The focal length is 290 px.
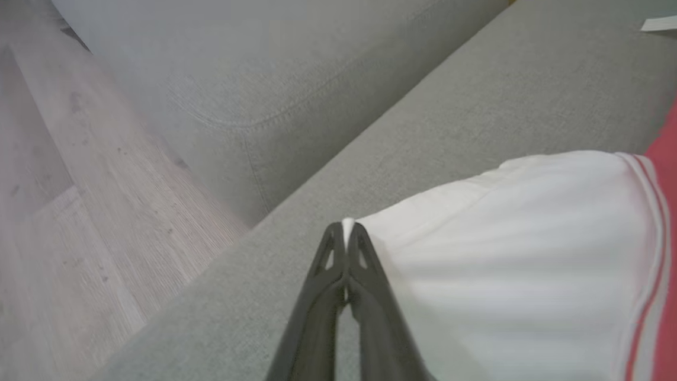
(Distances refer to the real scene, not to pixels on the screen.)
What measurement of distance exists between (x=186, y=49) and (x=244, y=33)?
77mm

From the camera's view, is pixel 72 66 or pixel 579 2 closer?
pixel 579 2

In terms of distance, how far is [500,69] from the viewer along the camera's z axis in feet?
0.805

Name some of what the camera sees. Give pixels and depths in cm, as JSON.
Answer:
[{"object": "garment", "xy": [516, 278], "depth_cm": 13.2}]

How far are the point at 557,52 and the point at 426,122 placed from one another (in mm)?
133

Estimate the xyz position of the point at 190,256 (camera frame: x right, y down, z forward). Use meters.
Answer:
(-0.308, 0.137, 0.598)

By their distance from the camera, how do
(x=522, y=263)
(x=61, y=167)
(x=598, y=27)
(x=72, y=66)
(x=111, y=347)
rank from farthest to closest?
(x=72, y=66)
(x=61, y=167)
(x=111, y=347)
(x=598, y=27)
(x=522, y=263)

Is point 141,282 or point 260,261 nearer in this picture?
point 260,261

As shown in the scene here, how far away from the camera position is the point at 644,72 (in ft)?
0.688

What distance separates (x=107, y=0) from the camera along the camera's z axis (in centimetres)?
48.3

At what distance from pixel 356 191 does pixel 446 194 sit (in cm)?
6.3

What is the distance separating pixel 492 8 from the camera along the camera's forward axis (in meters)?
0.439

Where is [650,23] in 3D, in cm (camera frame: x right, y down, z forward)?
(28.0, -15.2, 24.5)

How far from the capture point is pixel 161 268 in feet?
1.938

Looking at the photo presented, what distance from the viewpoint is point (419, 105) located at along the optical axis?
0.812ft

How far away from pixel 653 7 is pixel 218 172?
1.566 feet

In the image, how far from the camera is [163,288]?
567 mm

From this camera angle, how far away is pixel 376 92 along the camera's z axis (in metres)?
0.357
